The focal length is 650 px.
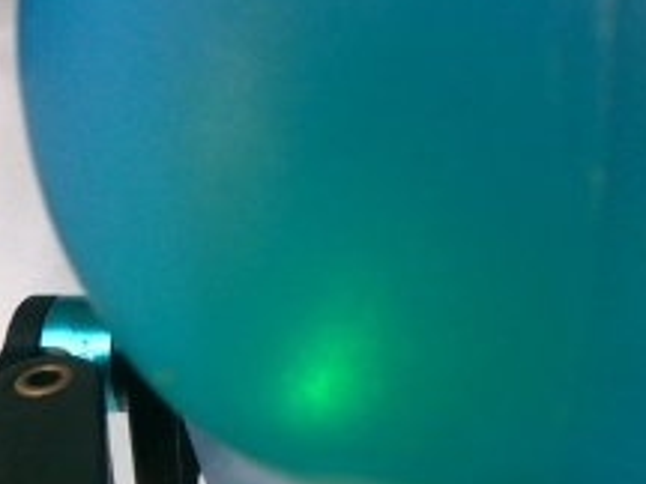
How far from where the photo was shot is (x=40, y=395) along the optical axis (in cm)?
6.5

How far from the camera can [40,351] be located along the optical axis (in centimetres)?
8.2

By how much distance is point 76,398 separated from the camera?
6.5 cm

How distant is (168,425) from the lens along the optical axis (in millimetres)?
88

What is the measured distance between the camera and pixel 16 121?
0.28m
